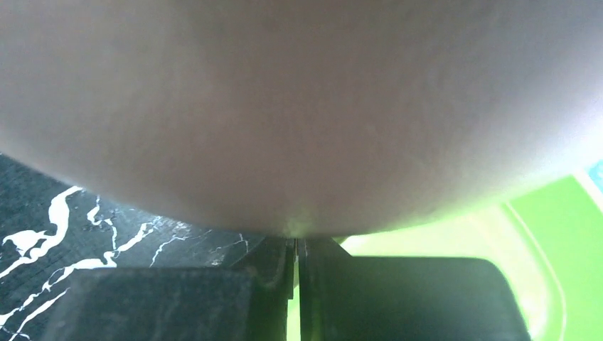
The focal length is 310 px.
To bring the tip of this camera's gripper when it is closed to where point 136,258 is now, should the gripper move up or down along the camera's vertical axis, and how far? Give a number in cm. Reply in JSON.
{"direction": "down", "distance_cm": 4.2}

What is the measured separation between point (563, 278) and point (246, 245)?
0.29m

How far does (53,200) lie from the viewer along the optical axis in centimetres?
20.6

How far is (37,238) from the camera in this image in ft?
0.68

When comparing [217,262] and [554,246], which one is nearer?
[217,262]

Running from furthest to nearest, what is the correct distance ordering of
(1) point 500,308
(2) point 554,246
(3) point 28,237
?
1. (2) point 554,246
2. (3) point 28,237
3. (1) point 500,308

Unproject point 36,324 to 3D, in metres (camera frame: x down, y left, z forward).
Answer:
(0.104, 0.183, 0.210)

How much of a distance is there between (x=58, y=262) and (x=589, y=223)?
38.2 cm

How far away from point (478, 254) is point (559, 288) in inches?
3.50

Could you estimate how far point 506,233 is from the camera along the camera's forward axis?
28.2 centimetres

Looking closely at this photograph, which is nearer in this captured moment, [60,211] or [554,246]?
[60,211]

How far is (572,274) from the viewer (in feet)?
0.90

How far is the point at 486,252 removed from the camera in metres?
0.28

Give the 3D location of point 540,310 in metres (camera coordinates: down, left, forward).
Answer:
(0.134, -0.234, 0.298)

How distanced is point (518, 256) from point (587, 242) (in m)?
0.06

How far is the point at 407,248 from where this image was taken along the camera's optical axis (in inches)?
10.66

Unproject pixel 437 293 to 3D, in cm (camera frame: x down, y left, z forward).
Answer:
(1.2, -1.4, 3.2)

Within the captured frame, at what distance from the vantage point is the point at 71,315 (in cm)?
3.0

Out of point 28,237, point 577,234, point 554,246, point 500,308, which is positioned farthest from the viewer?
point 554,246

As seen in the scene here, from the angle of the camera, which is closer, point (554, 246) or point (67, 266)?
point (67, 266)

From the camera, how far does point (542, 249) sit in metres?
0.28

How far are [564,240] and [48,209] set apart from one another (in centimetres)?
39.5

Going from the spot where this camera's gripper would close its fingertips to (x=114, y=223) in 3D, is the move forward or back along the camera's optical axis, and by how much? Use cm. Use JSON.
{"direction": "forward", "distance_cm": 6.6}

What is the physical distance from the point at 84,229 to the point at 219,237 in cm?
9.2

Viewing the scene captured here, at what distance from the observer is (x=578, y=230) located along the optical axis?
0.24 meters

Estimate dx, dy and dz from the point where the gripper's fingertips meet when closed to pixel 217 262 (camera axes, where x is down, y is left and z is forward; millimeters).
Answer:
(48, 63, 84)

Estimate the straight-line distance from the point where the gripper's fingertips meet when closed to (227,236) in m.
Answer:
0.10
